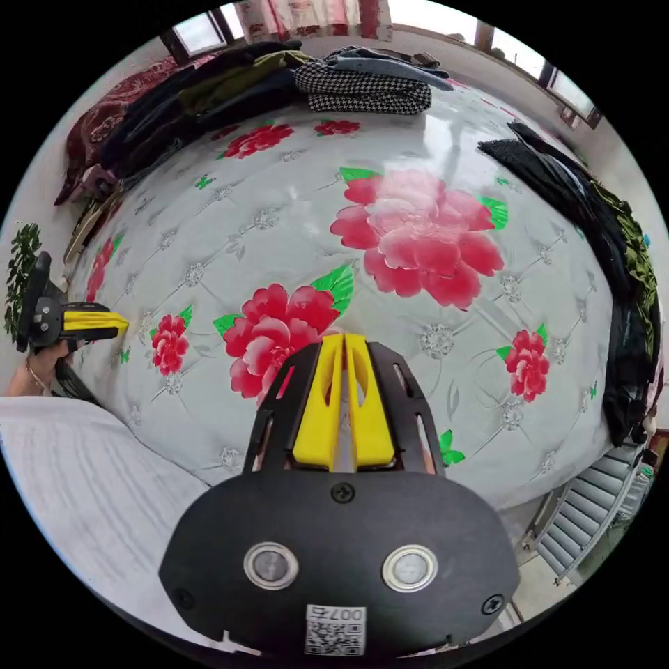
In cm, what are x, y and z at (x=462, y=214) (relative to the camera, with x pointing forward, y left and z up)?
(17.8, -15.5, 15.4)

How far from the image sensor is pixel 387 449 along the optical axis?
60mm

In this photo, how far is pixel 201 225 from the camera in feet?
0.721

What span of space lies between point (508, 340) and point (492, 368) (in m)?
0.037

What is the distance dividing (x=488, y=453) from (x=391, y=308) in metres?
0.178

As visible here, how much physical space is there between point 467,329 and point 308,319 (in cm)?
15.4

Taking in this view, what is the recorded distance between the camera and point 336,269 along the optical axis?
0.185 m

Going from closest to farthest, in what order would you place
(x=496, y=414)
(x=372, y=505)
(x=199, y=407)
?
1. (x=372, y=505)
2. (x=496, y=414)
3. (x=199, y=407)

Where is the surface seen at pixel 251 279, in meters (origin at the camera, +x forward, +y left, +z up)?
(0.196, 0.091, 0.068)

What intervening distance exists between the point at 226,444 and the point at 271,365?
10.3 cm

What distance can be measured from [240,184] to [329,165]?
0.138 m

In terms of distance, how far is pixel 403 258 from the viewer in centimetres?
17.9

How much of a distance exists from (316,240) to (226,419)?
211mm

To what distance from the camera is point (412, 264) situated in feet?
0.581

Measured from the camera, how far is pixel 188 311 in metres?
0.202

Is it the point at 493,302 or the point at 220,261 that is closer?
the point at 493,302

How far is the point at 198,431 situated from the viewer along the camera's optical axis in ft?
0.588

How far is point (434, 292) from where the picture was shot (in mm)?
171

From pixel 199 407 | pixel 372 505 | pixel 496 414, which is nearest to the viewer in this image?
pixel 372 505

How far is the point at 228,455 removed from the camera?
0.562 feet

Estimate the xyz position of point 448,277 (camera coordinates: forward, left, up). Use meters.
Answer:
(0.171, -0.114, 0.064)

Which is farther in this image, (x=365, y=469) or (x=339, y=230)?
(x=339, y=230)
